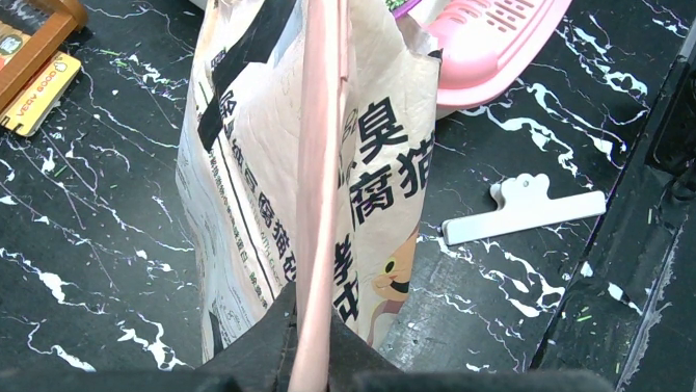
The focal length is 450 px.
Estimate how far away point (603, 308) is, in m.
0.374
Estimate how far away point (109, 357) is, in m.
0.330
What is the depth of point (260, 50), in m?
0.169
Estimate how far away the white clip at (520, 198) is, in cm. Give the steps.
Actual span ≈ 4.4 cm
Edges: (516, 178), (527, 229)
Apparent span = √((527 - 516)² + (229 - 178)²) = 52 px
Depth = focal length · actual span / apparent span = 450 · 4.4 / 52 = 38.1 cm
